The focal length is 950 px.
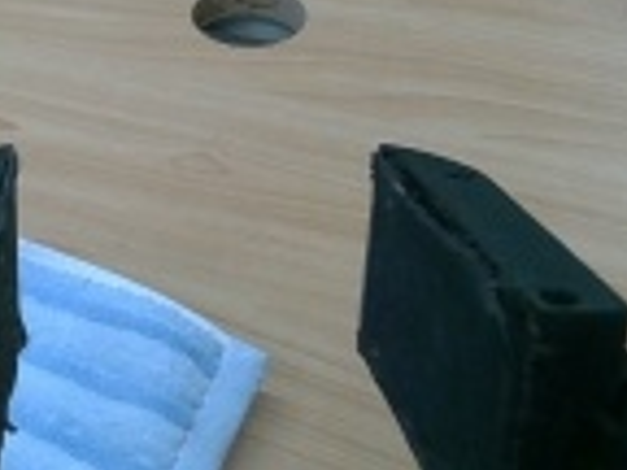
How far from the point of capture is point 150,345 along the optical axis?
25.4cm

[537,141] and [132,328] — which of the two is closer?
[132,328]

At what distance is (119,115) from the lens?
356 mm

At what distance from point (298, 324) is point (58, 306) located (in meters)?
0.074

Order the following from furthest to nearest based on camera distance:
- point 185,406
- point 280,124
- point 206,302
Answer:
1. point 280,124
2. point 206,302
3. point 185,406

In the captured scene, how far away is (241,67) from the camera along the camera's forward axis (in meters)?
0.382

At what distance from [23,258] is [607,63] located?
251 mm

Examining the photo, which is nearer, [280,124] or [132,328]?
[132,328]

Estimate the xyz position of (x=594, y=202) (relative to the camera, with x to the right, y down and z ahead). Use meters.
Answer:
(0.092, -0.012, 0.346)

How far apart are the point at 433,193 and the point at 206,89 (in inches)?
11.40

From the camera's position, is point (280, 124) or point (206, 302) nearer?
point (206, 302)

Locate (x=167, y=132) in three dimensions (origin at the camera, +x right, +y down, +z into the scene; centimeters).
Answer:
(-5.5, -3.8, 35.2)

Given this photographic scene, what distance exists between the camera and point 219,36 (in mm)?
397

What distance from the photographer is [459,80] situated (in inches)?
15.21

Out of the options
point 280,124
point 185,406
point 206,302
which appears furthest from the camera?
point 280,124

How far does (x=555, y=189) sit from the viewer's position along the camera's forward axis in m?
0.349

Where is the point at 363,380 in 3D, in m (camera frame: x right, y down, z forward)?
(0.013, 0.041, 0.284)

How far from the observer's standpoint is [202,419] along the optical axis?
247 millimetres

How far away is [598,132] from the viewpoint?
372mm

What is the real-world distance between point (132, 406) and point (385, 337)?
158mm

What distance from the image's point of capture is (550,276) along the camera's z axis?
0.257ft

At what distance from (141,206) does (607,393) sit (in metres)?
0.260

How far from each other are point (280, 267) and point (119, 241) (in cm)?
5.4
